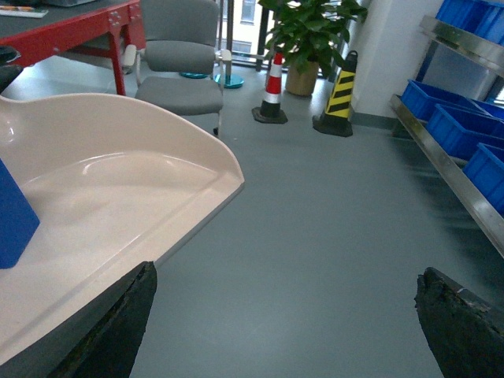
Q: How much further along its pointing direction must the tool tip go to reach the level of the tray at (119, 198), in centimetres?
A: 15.3
Q: Could you work out how far sideways the hand needs to shift to line up with the tray at (119, 198), in centimetres? Positive means right.
A: -12.9
